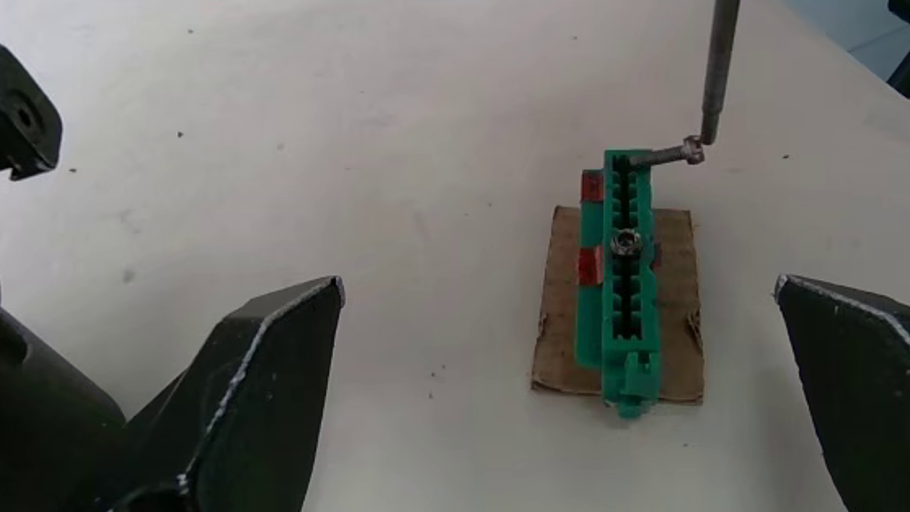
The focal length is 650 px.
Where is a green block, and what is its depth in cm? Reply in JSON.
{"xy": [618, 328], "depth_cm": 10.0}
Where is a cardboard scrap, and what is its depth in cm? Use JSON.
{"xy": [556, 372], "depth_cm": 10.6}
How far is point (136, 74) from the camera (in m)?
0.179
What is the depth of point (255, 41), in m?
0.184
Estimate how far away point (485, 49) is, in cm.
17.0
